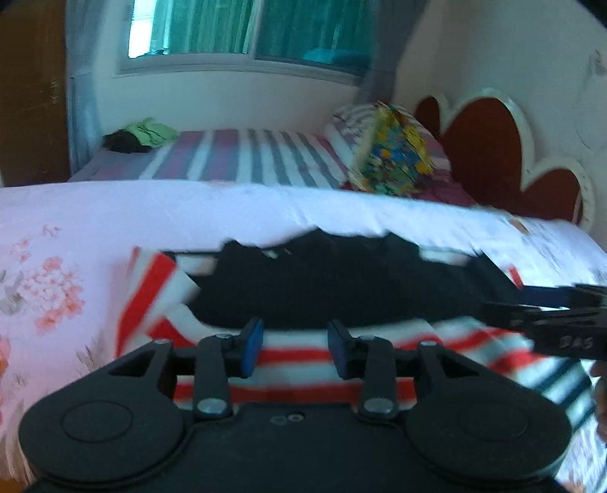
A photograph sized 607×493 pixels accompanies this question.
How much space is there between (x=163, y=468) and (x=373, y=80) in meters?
1.887

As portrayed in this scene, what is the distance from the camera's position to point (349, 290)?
24.3 centimetres

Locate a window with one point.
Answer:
[242,30]

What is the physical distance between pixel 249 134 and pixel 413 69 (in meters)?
1.205

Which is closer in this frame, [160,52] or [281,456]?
[281,456]

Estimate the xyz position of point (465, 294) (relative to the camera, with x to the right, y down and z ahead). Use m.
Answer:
(0.177, 0.041, 0.256)

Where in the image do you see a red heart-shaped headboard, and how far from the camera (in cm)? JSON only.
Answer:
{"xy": [489, 151], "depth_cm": 107.9}

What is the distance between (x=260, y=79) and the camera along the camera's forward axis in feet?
4.641

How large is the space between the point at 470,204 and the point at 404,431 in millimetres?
1325

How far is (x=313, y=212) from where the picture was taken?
13.98 inches

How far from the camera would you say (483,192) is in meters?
1.144

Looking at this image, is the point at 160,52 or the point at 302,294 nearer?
the point at 302,294

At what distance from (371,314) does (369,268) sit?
6.3 cm

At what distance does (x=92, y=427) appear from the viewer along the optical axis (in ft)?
0.137

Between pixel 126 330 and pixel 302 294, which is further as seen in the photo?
pixel 302 294

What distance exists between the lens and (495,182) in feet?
3.510

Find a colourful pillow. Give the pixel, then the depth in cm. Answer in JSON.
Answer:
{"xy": [394, 159], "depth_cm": 112.5}

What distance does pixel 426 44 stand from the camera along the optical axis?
1.380 metres

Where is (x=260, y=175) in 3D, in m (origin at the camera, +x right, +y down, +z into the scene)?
(-0.141, -0.307, 1.050)

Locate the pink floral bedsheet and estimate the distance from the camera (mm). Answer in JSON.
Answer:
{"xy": [57, 235], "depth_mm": 241}

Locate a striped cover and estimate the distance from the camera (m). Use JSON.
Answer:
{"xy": [242, 159], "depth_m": 1.166}

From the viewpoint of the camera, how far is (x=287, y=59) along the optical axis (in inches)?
56.17
